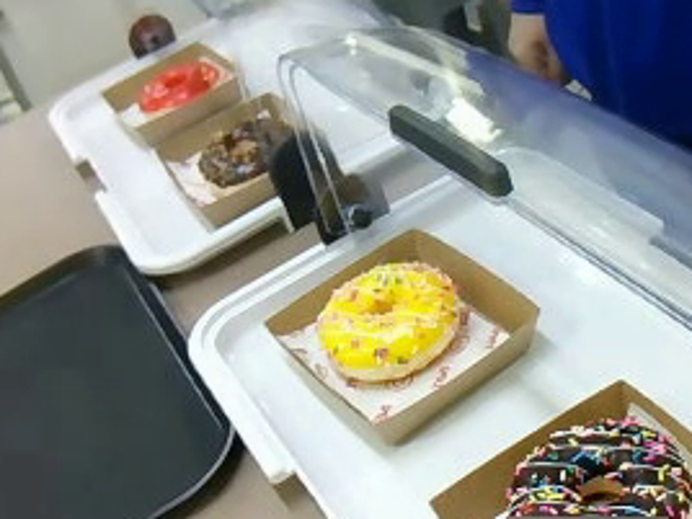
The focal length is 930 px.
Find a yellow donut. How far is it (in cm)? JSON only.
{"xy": [388, 324], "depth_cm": 58.1}
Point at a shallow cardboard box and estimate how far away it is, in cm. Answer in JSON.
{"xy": [486, 293], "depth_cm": 59.8}
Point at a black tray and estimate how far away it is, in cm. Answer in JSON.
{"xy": [50, 427], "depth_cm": 64.0}
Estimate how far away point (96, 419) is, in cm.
63.3
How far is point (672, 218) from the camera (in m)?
0.386
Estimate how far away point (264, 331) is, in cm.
64.8
